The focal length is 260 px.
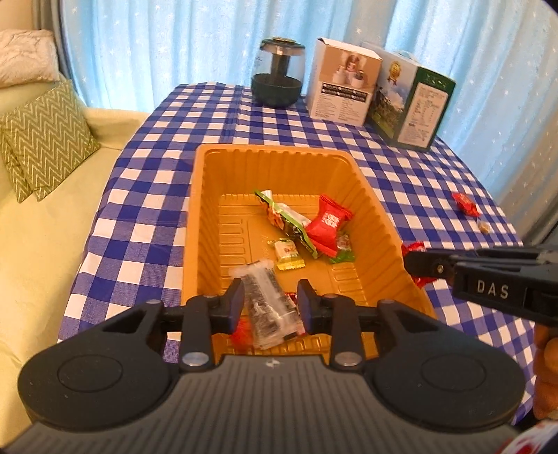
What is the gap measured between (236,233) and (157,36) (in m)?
0.897

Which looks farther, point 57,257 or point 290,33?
point 290,33

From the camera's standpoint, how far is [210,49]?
0.766 metres

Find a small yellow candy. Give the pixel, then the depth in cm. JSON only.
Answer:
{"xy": [288, 253], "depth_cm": 28.6}

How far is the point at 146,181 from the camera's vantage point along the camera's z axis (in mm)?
347

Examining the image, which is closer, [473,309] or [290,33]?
[473,309]

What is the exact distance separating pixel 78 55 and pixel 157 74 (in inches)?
19.53

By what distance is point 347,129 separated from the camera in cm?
55.9

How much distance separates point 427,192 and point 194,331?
49.3 centimetres

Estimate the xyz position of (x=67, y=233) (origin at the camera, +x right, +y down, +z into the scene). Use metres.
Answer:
(-0.650, 0.040, 0.640)

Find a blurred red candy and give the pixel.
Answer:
[240,332]

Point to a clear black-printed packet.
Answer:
(269,308)

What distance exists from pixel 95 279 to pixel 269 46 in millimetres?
555

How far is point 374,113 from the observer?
0.577 metres

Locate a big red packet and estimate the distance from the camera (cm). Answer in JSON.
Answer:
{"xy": [329, 223], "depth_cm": 29.0}

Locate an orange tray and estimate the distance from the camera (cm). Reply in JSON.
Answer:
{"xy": [272, 151], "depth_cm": 33.1}

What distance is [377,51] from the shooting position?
513mm

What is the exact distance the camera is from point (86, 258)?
24.5 cm

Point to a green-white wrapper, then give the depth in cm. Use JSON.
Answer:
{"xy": [286, 220], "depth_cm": 30.0}

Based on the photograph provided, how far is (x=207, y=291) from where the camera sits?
214 millimetres

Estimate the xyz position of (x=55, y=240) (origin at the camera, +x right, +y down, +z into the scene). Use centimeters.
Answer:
(-68.8, 6.2, 61.3)

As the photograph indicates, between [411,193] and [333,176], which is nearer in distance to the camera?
[333,176]

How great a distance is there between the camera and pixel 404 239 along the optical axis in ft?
1.134
